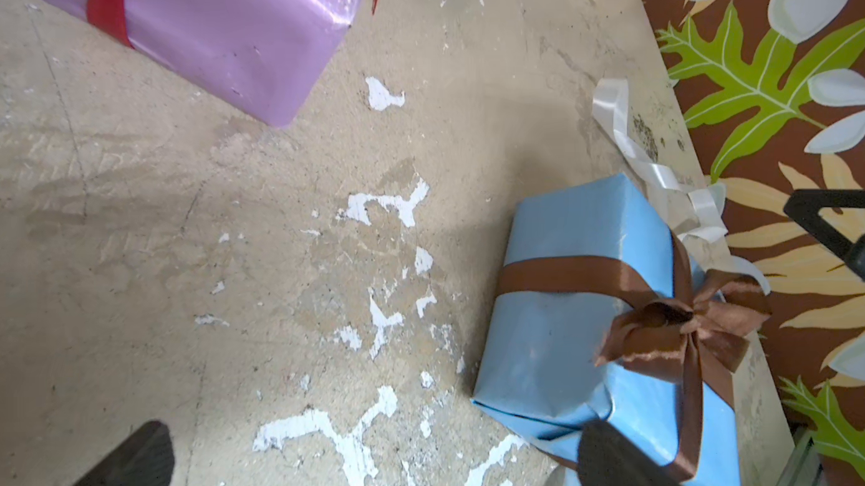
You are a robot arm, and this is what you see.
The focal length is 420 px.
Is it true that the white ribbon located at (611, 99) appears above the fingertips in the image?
Yes.
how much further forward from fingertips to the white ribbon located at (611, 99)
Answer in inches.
13.9in ahead.
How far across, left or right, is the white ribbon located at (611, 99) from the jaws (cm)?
Close to 22.7cm right.
